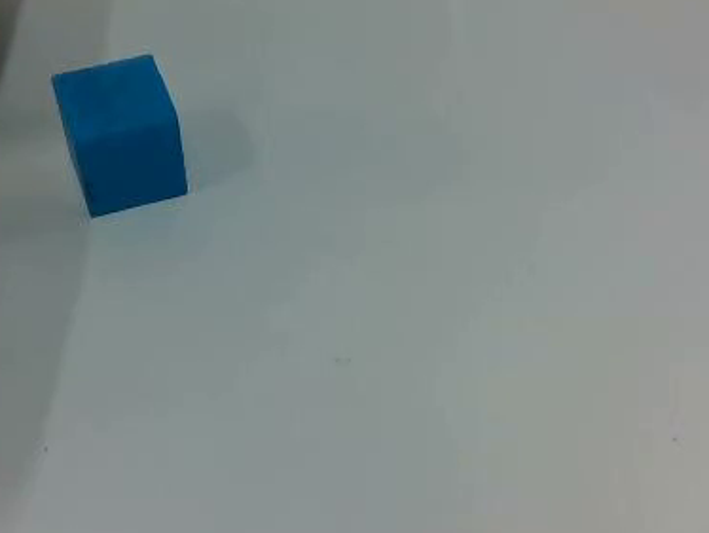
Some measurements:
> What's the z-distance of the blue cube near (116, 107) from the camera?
524 mm.
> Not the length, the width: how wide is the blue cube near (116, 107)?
50 mm.
